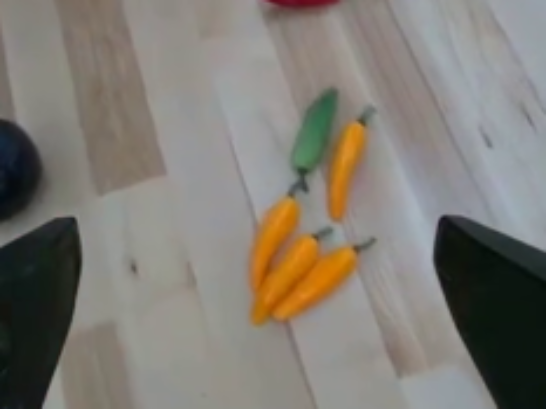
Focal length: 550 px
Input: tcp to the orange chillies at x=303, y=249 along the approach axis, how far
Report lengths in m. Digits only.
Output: 0.164
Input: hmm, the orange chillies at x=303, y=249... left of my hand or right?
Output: right
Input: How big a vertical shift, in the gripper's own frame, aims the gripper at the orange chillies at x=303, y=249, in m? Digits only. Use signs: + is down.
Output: 0.099
